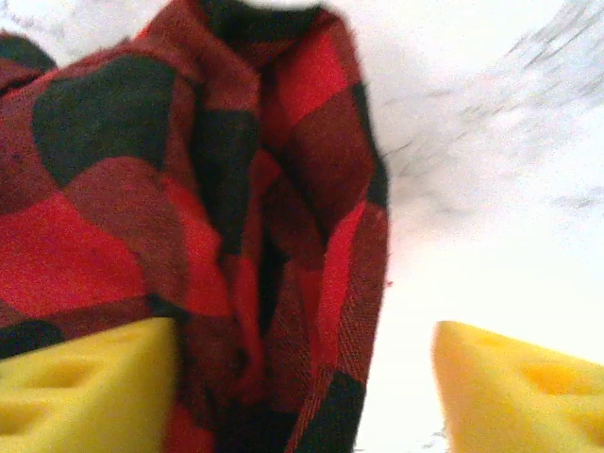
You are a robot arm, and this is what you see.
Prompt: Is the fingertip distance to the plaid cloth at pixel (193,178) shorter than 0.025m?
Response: No

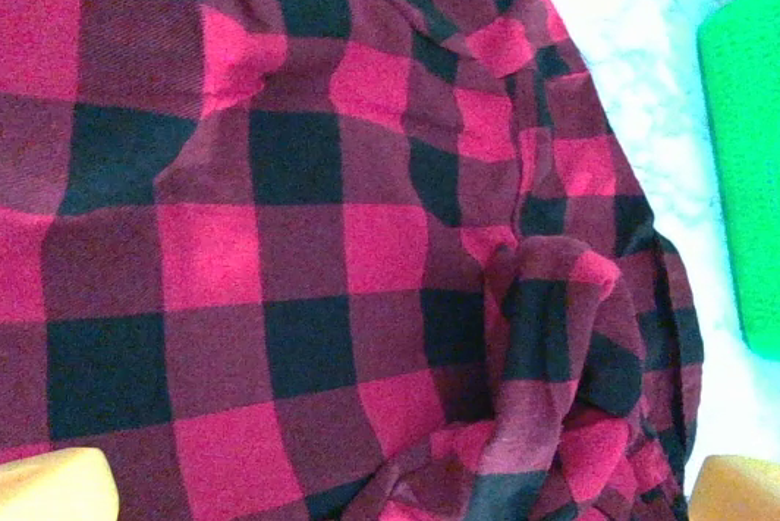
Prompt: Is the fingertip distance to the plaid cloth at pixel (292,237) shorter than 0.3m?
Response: Yes

